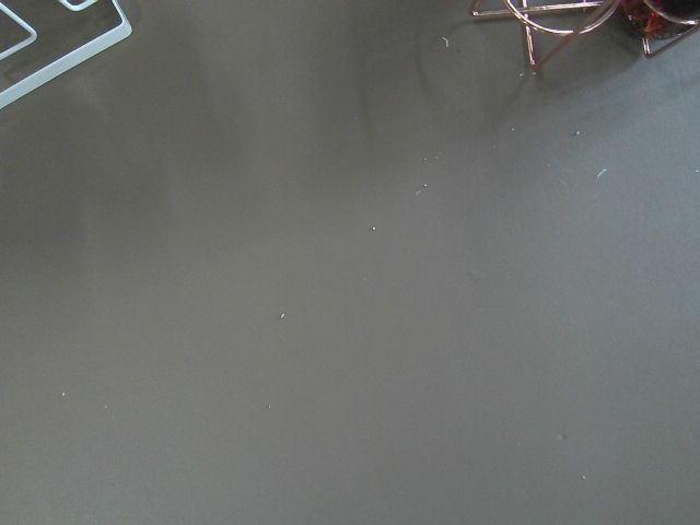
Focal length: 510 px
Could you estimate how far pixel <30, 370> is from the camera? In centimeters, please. I'd estimate 35.4 cm.
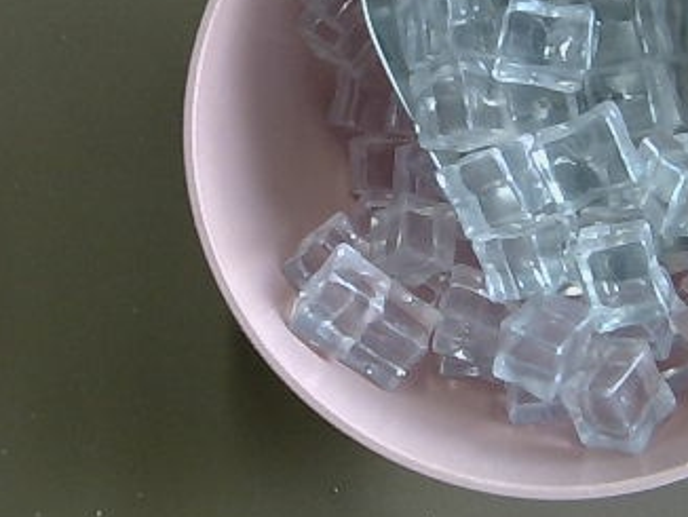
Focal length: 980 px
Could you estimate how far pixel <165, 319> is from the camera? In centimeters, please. I'd estimate 36.6 cm.
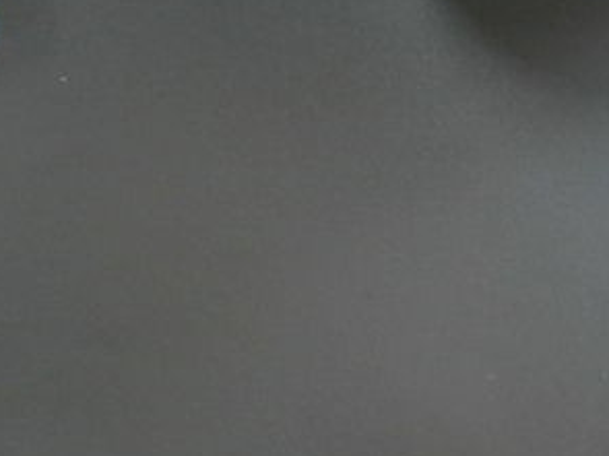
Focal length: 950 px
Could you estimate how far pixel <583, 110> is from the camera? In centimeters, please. I'd estimate 23.9 cm.
